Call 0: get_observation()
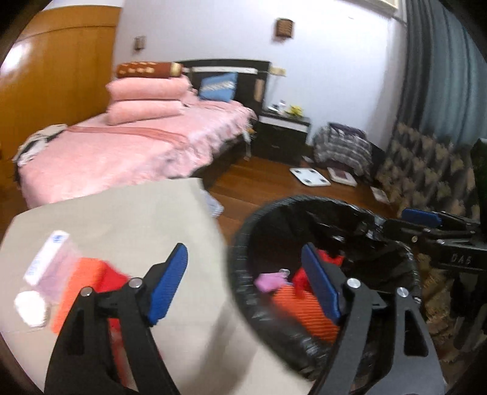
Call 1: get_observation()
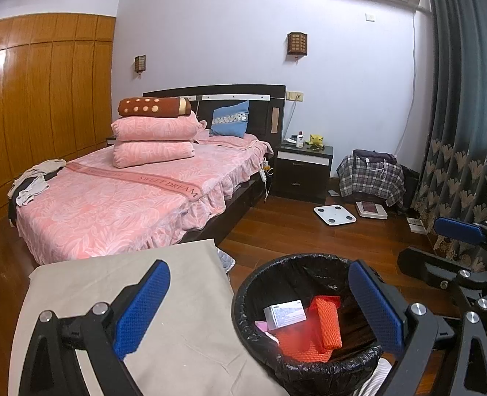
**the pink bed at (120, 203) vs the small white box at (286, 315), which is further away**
the pink bed

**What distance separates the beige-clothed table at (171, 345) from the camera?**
~327 mm

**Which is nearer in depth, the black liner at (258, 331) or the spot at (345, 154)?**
the black liner at (258, 331)

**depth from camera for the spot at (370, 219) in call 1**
~1690 mm

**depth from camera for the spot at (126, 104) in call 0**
~1000 mm

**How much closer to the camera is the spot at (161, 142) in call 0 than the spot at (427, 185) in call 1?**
654 mm

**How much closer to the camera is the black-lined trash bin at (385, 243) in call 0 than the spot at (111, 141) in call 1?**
2522 mm

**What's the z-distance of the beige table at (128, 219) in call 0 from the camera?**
~284 mm

